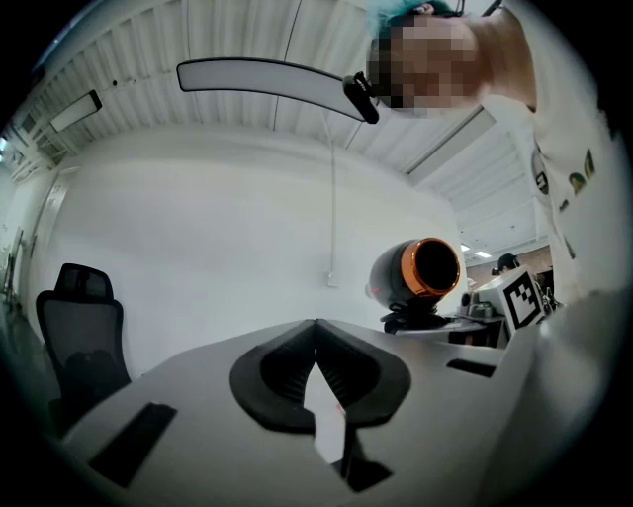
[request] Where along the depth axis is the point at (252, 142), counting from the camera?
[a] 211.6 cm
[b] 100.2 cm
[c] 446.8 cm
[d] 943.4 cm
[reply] b
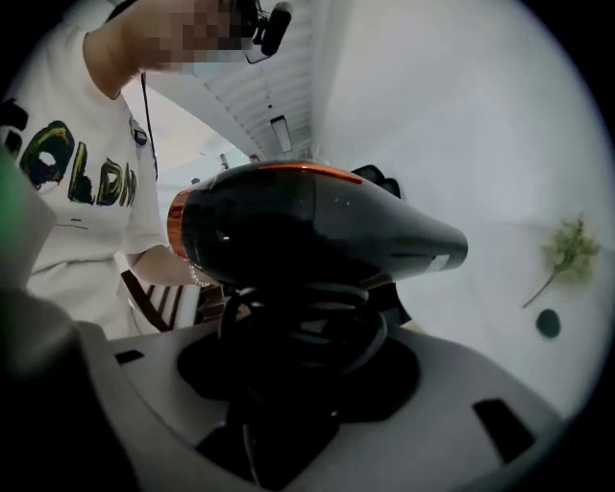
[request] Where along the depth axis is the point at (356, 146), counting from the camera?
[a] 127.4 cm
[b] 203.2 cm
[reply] a
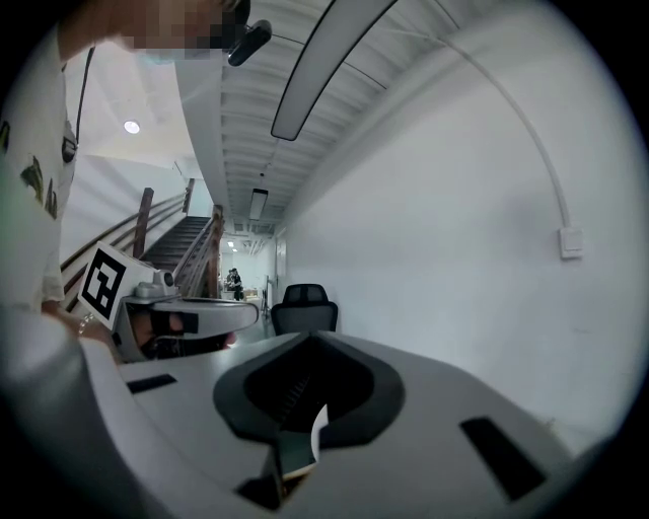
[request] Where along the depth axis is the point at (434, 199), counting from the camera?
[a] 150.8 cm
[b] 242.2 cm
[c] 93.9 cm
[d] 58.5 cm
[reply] d
